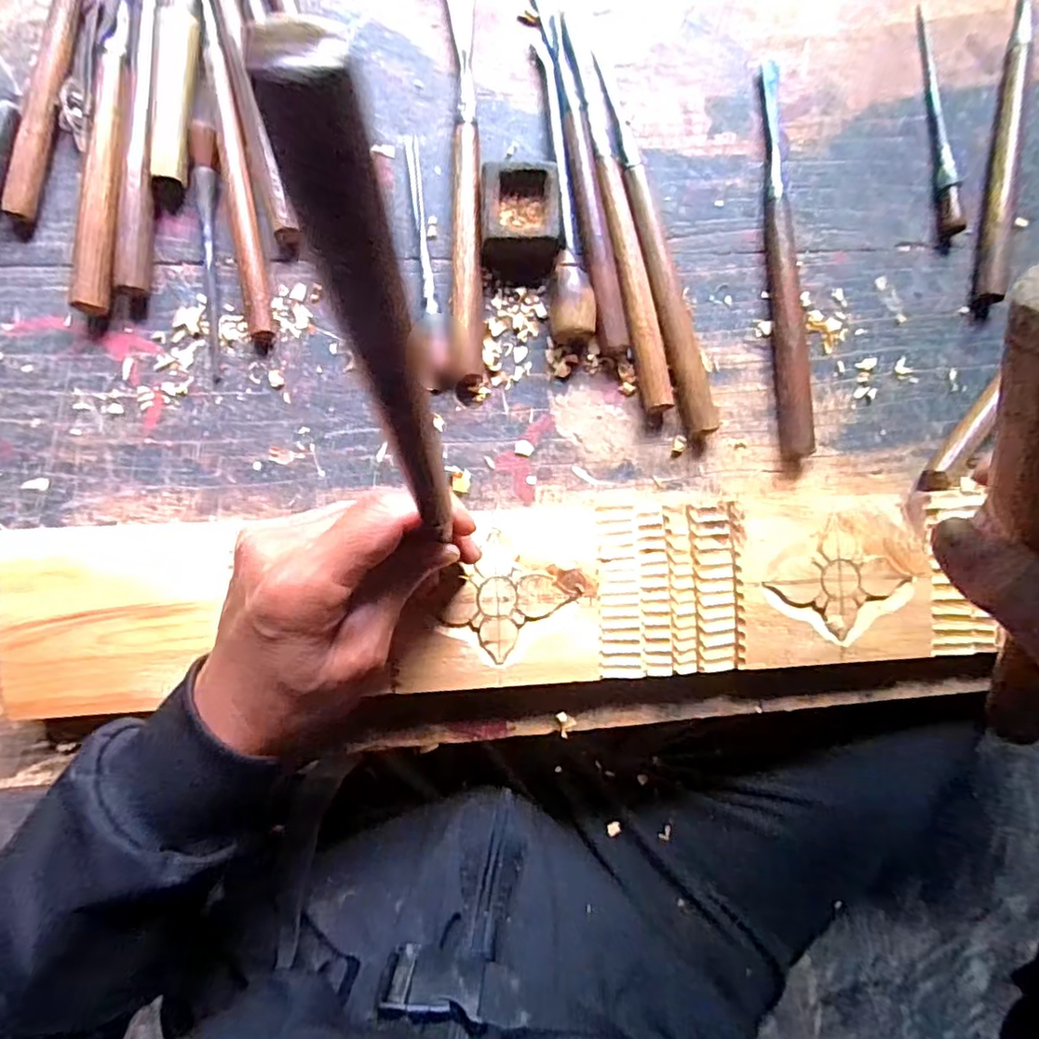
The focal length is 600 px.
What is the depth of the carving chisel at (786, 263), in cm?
37.5
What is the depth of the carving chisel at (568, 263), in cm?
36.1
